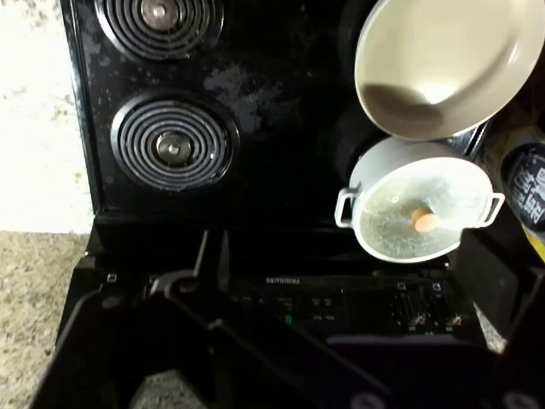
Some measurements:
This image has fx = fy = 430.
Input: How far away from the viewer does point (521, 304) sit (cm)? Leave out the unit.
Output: 12.5
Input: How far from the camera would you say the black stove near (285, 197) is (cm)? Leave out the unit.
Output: 89.3
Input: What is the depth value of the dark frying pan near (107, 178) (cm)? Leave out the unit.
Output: not in this picture
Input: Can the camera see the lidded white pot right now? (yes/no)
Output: yes
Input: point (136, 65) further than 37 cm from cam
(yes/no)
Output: yes
